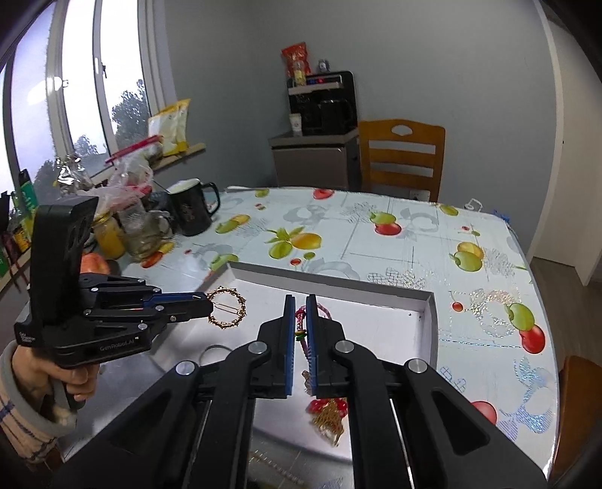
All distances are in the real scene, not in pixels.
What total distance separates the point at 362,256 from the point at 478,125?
3.841ft

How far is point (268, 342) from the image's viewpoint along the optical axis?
8.6cm

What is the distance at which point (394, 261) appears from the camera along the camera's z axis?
0.341 m

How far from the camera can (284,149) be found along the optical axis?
3.559ft

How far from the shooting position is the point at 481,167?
93.2cm

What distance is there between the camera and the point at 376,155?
100.0cm

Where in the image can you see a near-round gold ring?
[227, 309]

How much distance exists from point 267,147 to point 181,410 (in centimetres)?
168.7

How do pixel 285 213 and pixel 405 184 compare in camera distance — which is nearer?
pixel 285 213

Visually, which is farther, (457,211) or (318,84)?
(318,84)

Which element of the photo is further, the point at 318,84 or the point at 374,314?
the point at 318,84

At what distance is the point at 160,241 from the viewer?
1.596ft

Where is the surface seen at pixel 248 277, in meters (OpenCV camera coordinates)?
(-0.074, 0.046, 0.341)

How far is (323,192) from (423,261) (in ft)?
1.091

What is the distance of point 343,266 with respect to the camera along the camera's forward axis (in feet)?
1.146

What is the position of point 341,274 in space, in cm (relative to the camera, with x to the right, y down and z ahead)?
(6.4, 4.0, 33.8)

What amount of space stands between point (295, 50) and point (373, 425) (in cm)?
153.7

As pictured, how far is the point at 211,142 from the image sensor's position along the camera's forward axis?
1.133 meters
